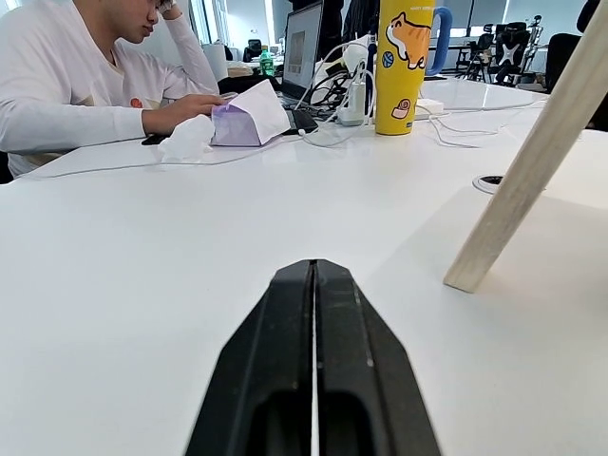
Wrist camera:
Q1. Which is the more distant of point (308,192) and the slanted leg seen at (532,161)?
(A) the slanted leg seen at (532,161)
(B) point (308,192)
A1. (B) point (308,192)

Q2. At what distance from the camera does point (516,270) appear?
(A) 20 centimetres
(B) 4 centimetres
(C) 12 centimetres
(D) 7 centimetres
A2. (A) 20 centimetres

Q3. Check the photo: how much farther is point (522,107) than point (378,43)?
(A) 19 centimetres
(B) 13 centimetres
A3. (A) 19 centimetres

Q4. As seen in the photo, which lies farther from the camera: point (526,270) or point (396,205)?
(A) point (526,270)
(B) point (396,205)
A4. (B) point (396,205)

